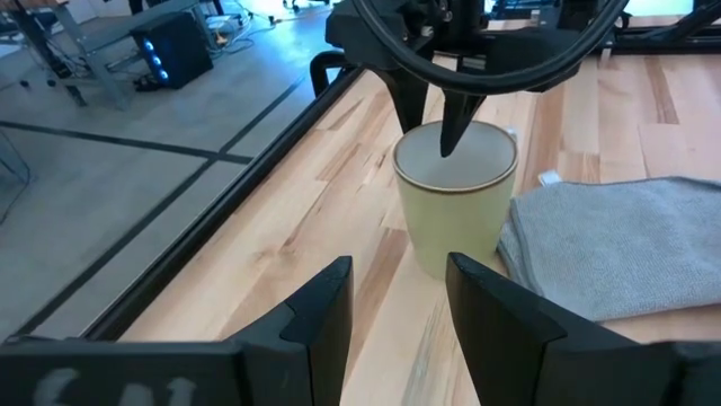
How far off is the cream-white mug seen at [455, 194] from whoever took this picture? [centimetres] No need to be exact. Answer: approximately 25cm
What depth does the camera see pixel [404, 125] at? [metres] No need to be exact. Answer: approximately 0.32m
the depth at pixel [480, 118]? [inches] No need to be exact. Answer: approximately 21in
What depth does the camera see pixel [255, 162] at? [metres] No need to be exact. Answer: approximately 0.51m
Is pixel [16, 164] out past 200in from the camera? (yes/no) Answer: no
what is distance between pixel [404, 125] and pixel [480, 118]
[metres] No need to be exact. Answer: approximately 0.26m
